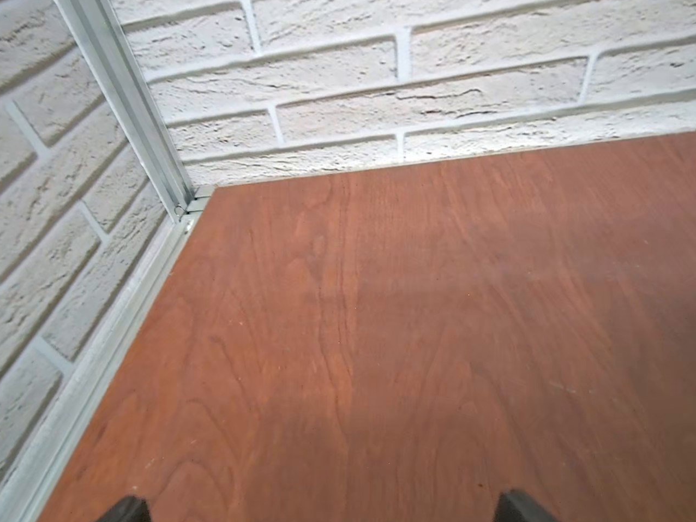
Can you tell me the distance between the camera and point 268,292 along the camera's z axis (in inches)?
12.15

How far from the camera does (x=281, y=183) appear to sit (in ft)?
1.424

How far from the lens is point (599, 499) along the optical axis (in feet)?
0.559

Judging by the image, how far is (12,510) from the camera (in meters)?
0.217

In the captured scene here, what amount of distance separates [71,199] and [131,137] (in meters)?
0.099

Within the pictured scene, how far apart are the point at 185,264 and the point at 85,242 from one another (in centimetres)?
8.9

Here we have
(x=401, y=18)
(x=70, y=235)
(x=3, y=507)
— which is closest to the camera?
(x=3, y=507)

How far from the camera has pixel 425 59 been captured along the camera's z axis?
38.5 centimetres

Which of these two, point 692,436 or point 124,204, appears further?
point 124,204

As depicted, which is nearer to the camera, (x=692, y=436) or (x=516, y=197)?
(x=692, y=436)

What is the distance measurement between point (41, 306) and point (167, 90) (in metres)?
0.246

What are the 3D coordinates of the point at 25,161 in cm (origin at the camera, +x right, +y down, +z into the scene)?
(-25.4, -7.3, 28.1)

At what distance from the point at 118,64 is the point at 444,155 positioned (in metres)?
0.354

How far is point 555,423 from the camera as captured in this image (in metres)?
0.199

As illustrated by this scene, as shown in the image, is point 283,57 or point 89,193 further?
point 283,57

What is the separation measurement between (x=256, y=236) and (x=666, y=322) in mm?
325

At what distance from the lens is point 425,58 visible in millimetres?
385

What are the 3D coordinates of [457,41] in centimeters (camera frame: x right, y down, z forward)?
(10.3, -19.4, 37.5)

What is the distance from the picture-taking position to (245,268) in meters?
0.339

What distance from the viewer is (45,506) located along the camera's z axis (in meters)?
0.206

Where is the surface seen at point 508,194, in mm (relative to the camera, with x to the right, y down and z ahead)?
(144, -54, 348)

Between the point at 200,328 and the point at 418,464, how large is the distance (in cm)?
19.6

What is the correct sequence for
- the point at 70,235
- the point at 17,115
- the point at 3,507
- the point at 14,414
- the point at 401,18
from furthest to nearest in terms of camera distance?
the point at 401,18
the point at 70,235
the point at 17,115
the point at 14,414
the point at 3,507
